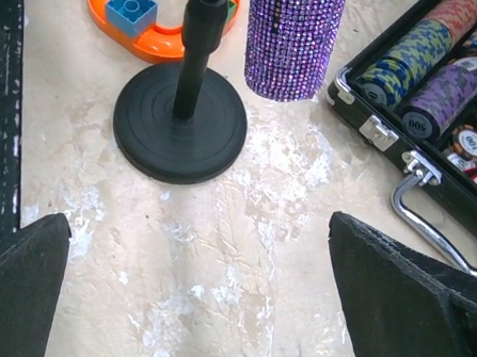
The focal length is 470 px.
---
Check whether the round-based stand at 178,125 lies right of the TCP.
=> No
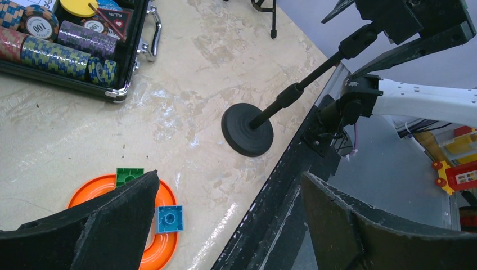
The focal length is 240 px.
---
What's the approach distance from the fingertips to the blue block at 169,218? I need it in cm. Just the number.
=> 4.4
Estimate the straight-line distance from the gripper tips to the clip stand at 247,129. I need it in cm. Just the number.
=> 30.4
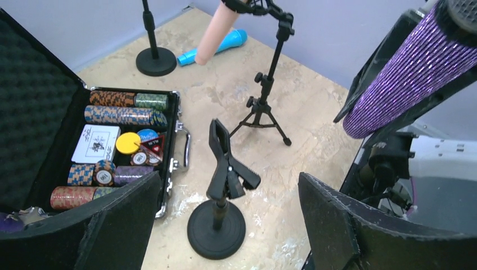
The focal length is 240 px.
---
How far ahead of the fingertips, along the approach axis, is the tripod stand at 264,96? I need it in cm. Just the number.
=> 31.2
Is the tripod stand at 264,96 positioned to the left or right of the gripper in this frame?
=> right
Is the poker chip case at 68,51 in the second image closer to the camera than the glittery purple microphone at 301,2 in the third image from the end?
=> No
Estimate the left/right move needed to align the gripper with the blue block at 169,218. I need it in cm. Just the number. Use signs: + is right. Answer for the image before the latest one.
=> -8.4
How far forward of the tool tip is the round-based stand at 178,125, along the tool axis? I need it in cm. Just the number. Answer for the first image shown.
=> 19.7
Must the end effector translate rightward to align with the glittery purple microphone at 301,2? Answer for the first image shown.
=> Yes
